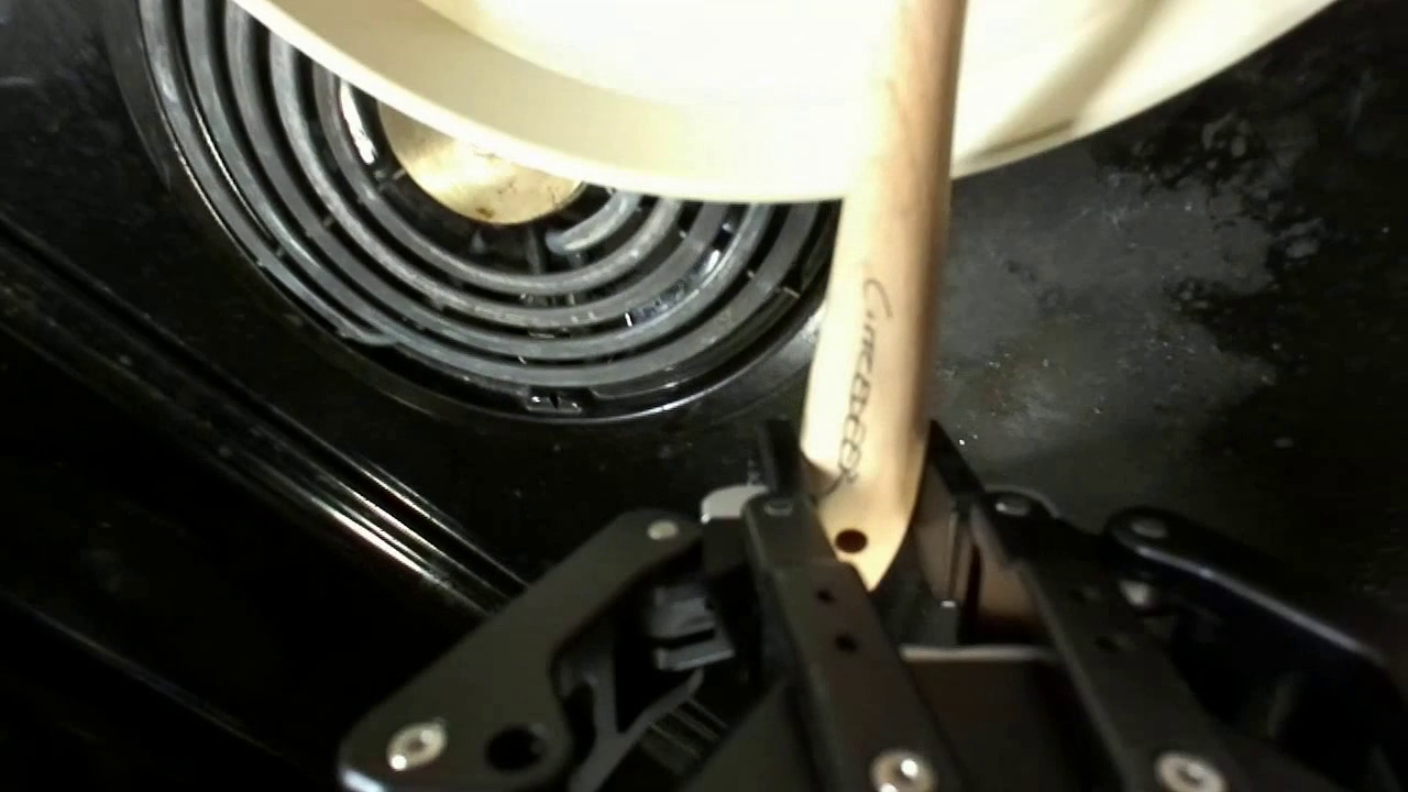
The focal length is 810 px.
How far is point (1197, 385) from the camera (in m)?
0.250
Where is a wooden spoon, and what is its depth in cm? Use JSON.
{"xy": [886, 329], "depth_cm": 14.3}
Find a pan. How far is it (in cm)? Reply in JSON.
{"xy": [660, 154], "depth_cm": 16.8}
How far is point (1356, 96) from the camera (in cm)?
19.7
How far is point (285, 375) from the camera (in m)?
0.300
